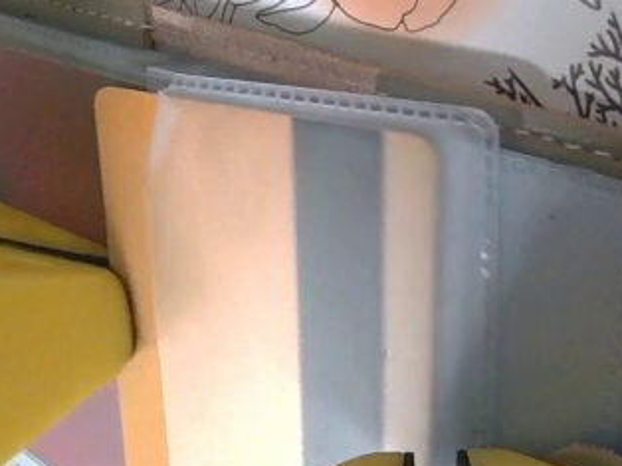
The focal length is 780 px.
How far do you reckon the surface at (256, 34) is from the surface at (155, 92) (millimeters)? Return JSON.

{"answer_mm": 16}

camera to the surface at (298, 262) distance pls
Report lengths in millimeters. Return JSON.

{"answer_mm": 101}

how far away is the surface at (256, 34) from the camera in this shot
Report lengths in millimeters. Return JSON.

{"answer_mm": 107}

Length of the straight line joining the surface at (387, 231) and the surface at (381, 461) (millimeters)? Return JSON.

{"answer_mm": 26}

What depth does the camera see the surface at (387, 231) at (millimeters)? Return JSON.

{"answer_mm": 91}

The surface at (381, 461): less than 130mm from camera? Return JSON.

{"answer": true}

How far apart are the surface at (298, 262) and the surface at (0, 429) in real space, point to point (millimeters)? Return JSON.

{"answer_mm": 45}

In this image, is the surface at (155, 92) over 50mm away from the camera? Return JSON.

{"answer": true}

